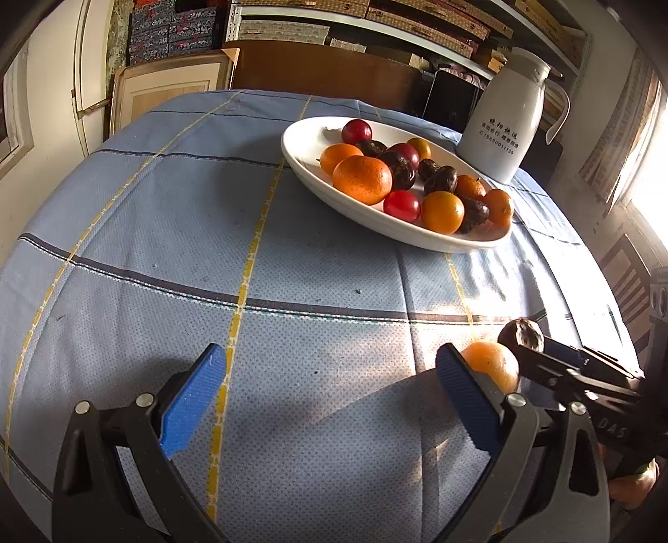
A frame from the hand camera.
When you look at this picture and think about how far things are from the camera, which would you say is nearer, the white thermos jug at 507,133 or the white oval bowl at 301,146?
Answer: Should be the white oval bowl.
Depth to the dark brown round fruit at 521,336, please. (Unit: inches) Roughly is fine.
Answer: Depth: 5 inches.
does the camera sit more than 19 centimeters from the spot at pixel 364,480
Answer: no
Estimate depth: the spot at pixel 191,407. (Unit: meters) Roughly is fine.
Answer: Estimated at 0.07 meters.
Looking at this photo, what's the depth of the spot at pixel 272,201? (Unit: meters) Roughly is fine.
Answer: 0.21 meters from the camera.
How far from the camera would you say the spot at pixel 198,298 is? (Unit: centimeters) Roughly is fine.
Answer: 14 centimeters, roughly.
